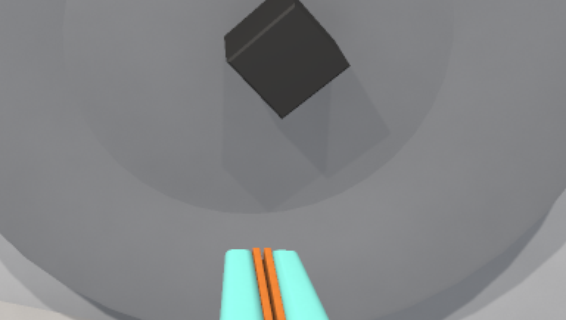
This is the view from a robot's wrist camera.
[request] Of the cube at (283,52) and point (59,205), is the latter farther from the camera?
[reply] yes
[request] What's the camera depth reading for point (201,142) in inches?
[reply] 10.1
[request] Report the point-to-point distance between point (201,142) and the cube at (283,52). Answer in inches.
[reply] 2.6
[request] If I'm looking through this camera, how far away is point (310,248) in inches?
[reply] 11.1
[request] How far away from the viewer does point (473,170) sit in inches?
[reply] 10.5
[request] How far is point (454,157) from where the picture was taken in inches?
[reply] 10.5
[request] distance point (473,170) and point (59,205)
Answer in inches.
[reply] 6.8
